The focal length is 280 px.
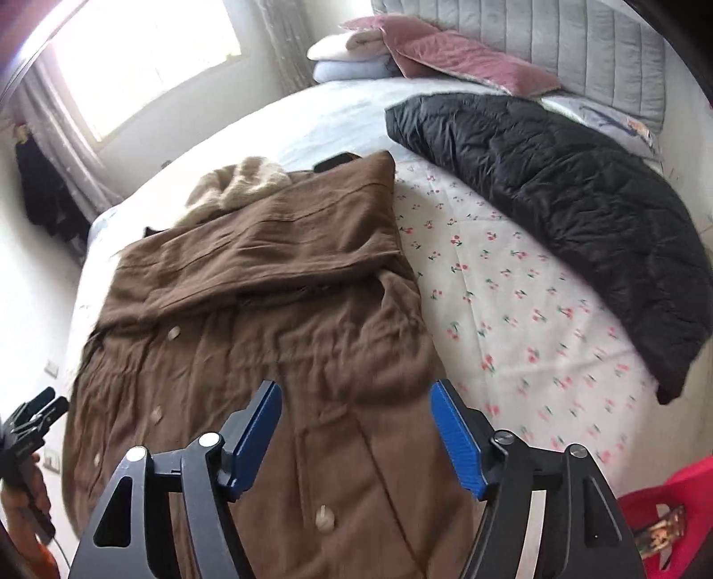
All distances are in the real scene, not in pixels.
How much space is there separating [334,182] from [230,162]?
1.509ft

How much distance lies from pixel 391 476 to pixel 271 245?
0.872ft

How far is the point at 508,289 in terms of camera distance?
0.232m

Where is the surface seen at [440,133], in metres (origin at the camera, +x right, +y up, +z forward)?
(0.118, 0.253, 0.320)

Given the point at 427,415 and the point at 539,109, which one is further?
the point at 539,109

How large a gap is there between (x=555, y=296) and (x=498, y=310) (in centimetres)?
6.6

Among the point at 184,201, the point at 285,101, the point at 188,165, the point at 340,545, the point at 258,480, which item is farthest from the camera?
the point at 285,101

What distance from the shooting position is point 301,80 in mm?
1798

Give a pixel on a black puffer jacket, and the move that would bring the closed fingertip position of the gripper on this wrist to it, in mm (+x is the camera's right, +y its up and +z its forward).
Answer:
[556,192], offset (209, 162, 86)

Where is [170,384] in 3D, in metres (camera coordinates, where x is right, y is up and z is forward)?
(-0.188, -0.074, 0.224)

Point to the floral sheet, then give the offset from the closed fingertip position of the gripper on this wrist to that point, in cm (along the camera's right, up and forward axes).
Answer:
(512, 312), offset (13.7, 3.5, 8.9)

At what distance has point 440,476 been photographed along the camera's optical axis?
13.7 cm

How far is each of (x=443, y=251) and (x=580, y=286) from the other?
15.4cm

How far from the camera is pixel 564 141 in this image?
0.695ft

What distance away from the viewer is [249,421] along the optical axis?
0.080m

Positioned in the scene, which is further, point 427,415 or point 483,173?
point 483,173

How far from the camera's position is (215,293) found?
0.276m

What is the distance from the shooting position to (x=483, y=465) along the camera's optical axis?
6.3 centimetres

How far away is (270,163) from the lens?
398 millimetres

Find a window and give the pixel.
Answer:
(147, 67)
